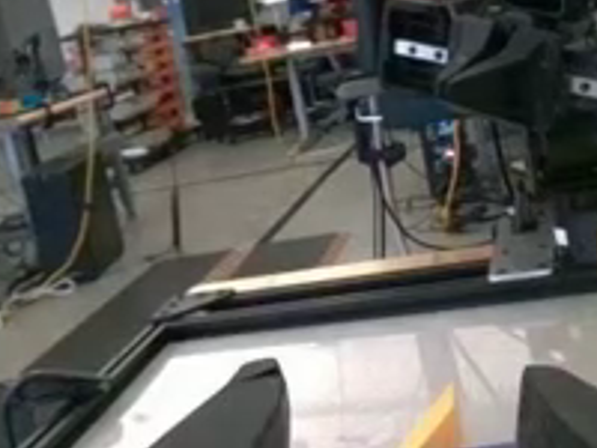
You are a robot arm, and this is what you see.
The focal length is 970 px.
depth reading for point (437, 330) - 71 cm
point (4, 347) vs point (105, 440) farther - point (4, 347)
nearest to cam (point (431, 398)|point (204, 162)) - point (431, 398)
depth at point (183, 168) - 568 cm
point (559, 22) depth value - 58 cm
